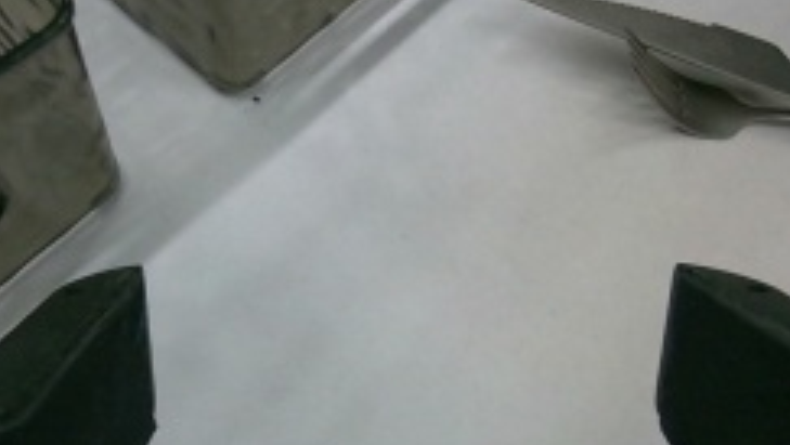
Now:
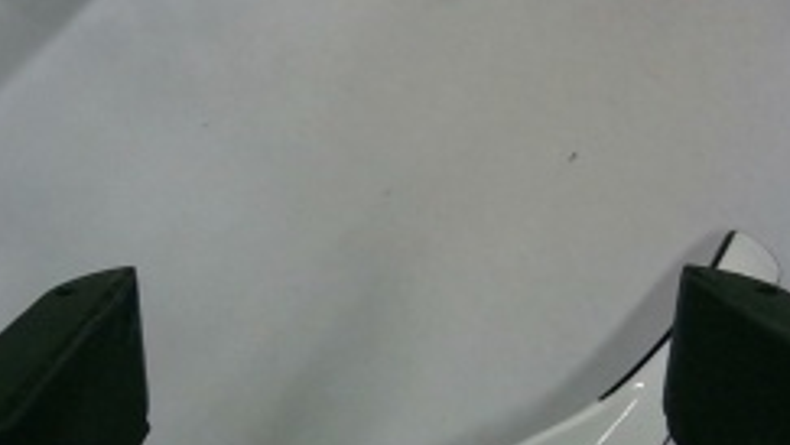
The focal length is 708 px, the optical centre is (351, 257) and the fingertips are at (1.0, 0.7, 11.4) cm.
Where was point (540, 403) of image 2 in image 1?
out of view
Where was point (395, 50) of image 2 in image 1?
[561, 191]
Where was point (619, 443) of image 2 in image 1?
out of view
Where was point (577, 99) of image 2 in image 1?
[712, 249]
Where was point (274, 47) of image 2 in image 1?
[462, 177]
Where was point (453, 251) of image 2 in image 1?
[606, 370]
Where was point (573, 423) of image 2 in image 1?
out of view
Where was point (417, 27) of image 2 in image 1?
[581, 173]
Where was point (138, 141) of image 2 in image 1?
[347, 244]
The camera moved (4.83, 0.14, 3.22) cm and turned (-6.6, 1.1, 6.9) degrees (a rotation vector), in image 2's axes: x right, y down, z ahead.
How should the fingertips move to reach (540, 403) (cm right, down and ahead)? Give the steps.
In image 1: out of view, so can't triangulate
Estimated depth: about 17.5 cm
Right of the camera = (x - centre x) * depth / focal length = (540 - 351) * 17.5 / 708 = 4.7 cm
Down from the camera = (y - centre y) * depth / focal length = (403 - 257) * 17.5 / 708 = 3.6 cm
Offset = (right, down, depth) - fingertips = (4.7, 3.6, 17.5) - (1.0, 0.7, 11.4) = (3.7, 2.9, 6.1) cm
Between the fingers? no
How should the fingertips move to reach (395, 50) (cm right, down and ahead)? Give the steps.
In image 1: (561, 191)
Lens distortion: small
Without the rotation = (561, 191) rotated by (6.6, -1.1, -6.9) degrees = (536, 84)
Parallax in x = 536 - 395 = 141 px
Pixels from centre = 536 - 351 = 185 px
Depth = (focal length * move right - pixels from centre * move ahead) / parallax = (708 * 4.83 - 185 * 3.22) / 141 = (3419.64 - 595.7) / 141 = 2823.94 / 141 = 20.0 cm
Right of the camera = (x - centre x) * depth / focal length = (395 - 351) * 20.0 / 708 = 1.2 cm
Down from the camera = (y - centre y) * depth / focal length = (50 - 257) * 20.0 / 708 = -5.8 cm
Offset = (right, down, depth) - fingertips = (1.2, -5.8, 20.0) - (1.0, 0.7, 11.4) = (0.2, -6.5, 8.6) cm
Between the fingers? no
